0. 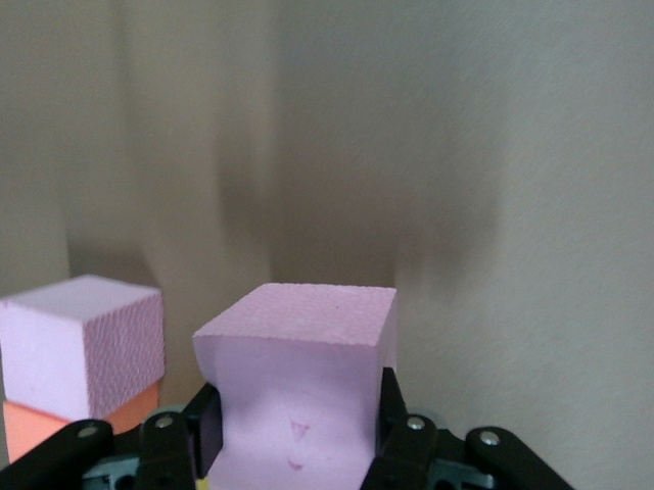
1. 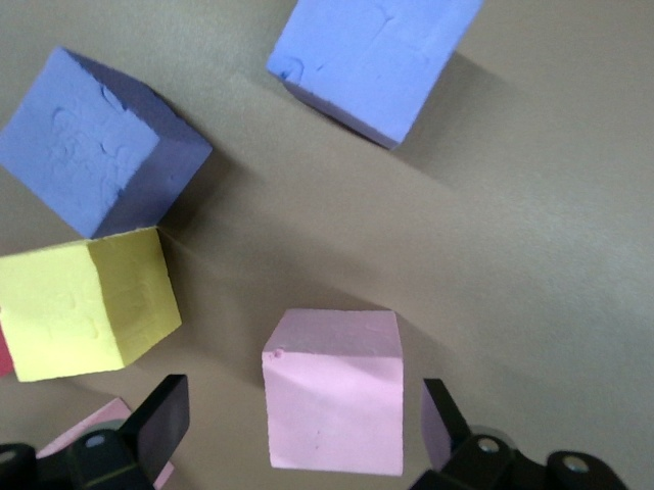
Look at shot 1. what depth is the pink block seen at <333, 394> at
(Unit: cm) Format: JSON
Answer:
{"value_cm": 17.4}
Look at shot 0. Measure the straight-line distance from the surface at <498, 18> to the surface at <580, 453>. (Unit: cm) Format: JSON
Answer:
{"value_cm": 20.9}
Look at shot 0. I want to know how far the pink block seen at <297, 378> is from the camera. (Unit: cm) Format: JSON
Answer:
{"value_cm": 12.0}
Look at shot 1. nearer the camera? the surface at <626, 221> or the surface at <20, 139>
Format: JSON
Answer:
{"value": "surface at <20, 139>"}
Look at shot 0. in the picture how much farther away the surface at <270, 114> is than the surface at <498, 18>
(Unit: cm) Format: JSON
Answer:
{"value_cm": 3.8}
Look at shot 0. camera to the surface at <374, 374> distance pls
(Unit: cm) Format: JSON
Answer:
{"value_cm": 11.5}
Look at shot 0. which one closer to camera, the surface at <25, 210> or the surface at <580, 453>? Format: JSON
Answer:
{"value": "surface at <580, 453>"}
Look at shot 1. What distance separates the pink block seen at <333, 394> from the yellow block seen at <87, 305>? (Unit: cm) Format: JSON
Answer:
{"value_cm": 12.1}
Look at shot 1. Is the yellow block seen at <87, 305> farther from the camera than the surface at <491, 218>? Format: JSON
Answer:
{"value": false}
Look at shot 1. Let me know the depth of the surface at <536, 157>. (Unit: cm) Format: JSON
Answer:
{"value_cm": 20.4}
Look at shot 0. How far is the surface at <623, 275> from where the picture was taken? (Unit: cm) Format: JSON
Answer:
{"value_cm": 17.5}
